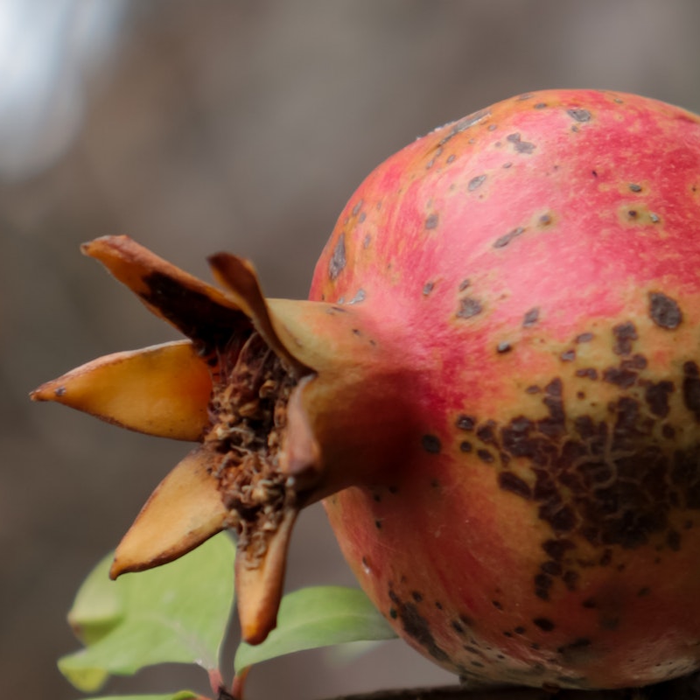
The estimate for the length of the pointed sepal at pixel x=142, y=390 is 0.7 inches.
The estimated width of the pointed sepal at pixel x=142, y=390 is 0.3 inches.
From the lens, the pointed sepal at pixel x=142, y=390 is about 5.9 inches away.
